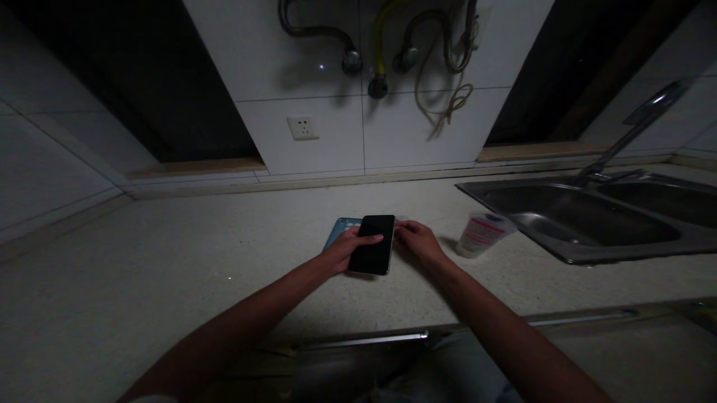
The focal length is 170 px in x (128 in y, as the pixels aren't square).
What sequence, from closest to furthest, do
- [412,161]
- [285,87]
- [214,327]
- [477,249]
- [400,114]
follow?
[214,327], [477,249], [285,87], [400,114], [412,161]

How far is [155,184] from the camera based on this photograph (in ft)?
2.248

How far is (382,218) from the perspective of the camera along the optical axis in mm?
382

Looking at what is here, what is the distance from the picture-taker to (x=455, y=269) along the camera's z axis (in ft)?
0.928

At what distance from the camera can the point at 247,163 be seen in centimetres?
69.0

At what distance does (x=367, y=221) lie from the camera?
393 mm

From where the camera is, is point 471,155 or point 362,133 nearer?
point 362,133

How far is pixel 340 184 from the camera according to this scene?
2.323ft

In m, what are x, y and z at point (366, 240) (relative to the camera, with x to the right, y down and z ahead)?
(0.020, 0.095, 0.324)

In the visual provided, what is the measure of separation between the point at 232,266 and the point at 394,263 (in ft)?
1.151

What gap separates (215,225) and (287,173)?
1.048 ft

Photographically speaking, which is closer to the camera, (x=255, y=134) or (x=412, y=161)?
(x=255, y=134)

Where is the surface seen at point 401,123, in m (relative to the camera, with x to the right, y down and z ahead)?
(0.151, -0.342, 0.570)

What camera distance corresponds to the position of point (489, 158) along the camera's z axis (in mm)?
728

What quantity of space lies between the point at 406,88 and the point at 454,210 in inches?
19.31

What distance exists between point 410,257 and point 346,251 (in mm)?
135

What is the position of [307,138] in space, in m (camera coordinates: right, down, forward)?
(-0.157, -0.281, 0.576)

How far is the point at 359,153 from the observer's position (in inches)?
25.01

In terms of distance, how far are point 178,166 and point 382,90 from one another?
0.853 meters

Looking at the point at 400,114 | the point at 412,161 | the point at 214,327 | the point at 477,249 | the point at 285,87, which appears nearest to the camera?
the point at 214,327

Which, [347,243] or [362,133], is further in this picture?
[362,133]

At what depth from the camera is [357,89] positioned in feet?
1.610

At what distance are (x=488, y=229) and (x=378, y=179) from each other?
0.472 m
